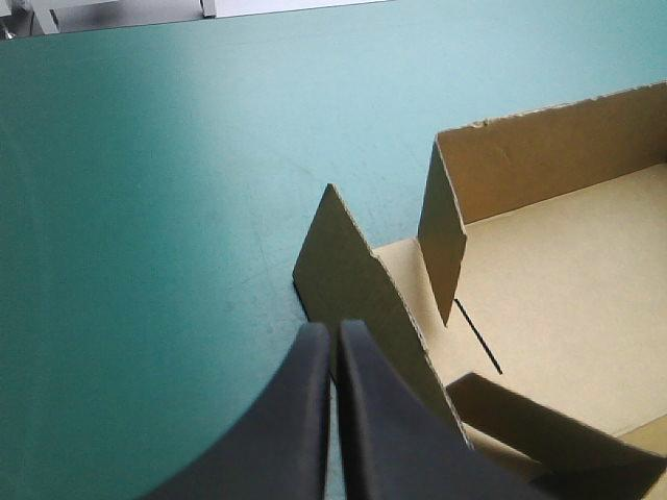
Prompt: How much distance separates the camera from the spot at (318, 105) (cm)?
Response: 52.0 cm or so.

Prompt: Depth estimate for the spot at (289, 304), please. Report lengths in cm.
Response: Estimated at 37.7 cm.

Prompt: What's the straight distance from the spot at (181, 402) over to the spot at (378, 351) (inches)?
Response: Around 10.6 in, point to point.

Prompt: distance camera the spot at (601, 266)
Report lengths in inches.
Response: The spot at (601, 266) sits about 15.8 in away.

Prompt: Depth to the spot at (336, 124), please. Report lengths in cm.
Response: Roughly 50.3 cm.

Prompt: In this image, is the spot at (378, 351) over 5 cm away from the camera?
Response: Yes

